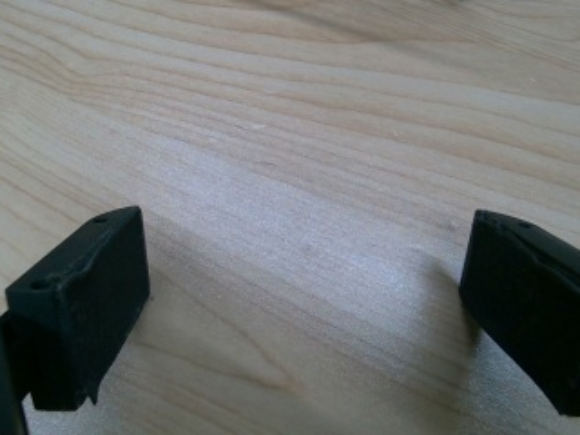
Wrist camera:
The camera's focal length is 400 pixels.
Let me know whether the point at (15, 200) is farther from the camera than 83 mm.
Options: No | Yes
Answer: Yes
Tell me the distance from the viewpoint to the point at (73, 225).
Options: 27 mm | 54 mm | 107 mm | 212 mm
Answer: 107 mm
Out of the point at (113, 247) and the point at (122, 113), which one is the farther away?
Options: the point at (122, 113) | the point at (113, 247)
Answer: the point at (122, 113)
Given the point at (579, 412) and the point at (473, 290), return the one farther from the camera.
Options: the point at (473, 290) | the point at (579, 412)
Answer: the point at (473, 290)
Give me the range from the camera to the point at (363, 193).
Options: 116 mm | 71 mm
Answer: 116 mm
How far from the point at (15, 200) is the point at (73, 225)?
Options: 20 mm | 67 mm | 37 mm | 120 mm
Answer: 20 mm
